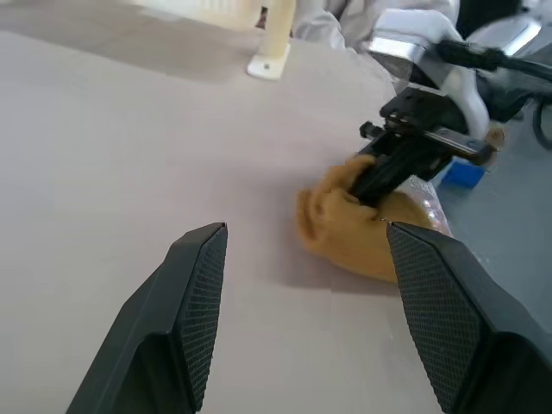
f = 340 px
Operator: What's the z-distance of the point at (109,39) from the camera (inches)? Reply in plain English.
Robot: In this image, the depth of the point at (109,39) is roughly 15.4 in.
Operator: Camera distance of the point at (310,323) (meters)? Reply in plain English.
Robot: The point at (310,323) sits 0.170 m from the camera.
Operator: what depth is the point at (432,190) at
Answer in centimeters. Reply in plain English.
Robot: The point at (432,190) appears at a camera distance of 29.1 cm.
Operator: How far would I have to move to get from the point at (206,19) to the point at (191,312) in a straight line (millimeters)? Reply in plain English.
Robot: Taking depth into account, the point at (206,19) and the point at (191,312) are 387 mm apart.
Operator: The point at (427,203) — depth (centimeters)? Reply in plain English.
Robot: Along the camera's viewing axis, the point at (427,203) is 27.1 cm out.
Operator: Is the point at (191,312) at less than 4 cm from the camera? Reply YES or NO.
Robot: NO
